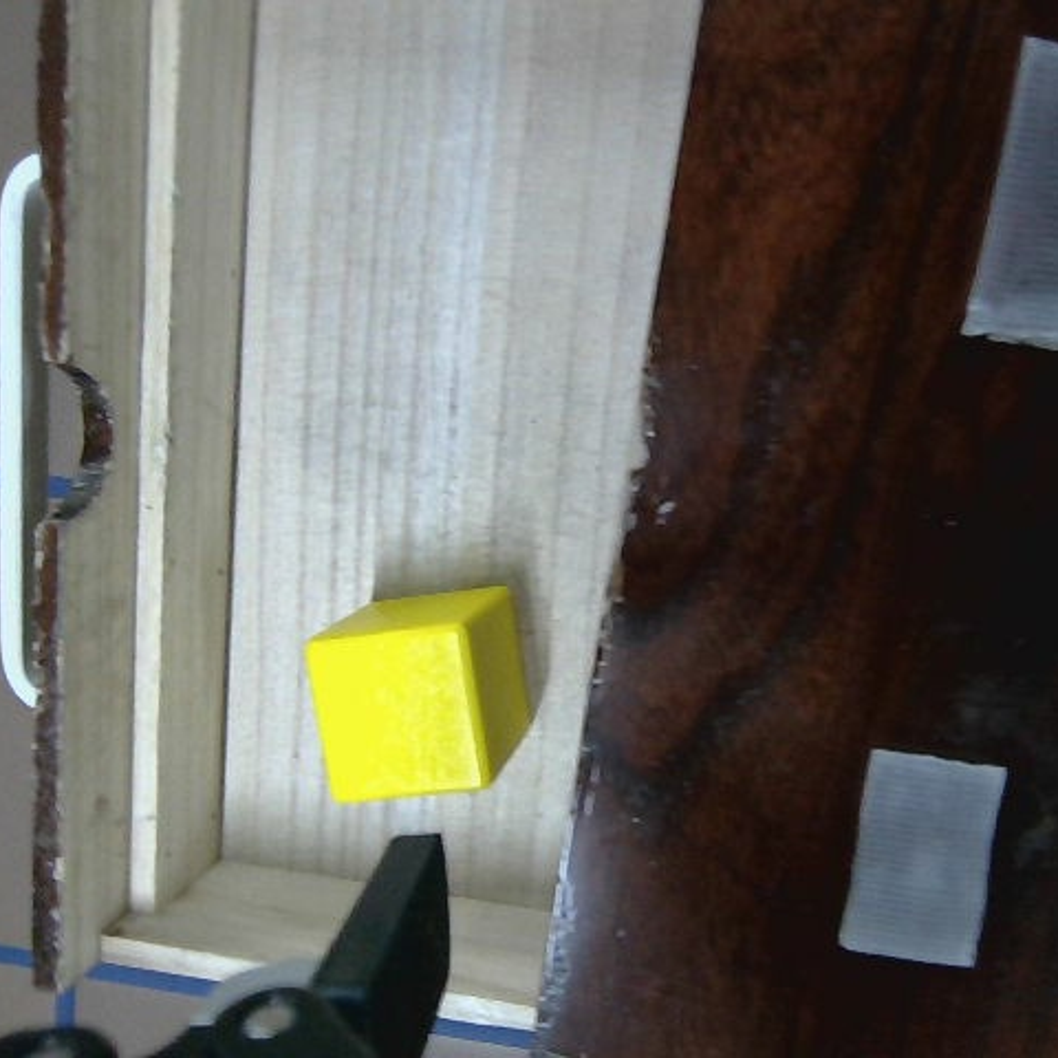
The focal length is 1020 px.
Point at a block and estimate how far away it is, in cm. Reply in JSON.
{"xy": [415, 677], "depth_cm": 28.3}
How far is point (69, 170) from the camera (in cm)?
26.4
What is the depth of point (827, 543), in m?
0.199
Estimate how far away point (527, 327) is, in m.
0.317
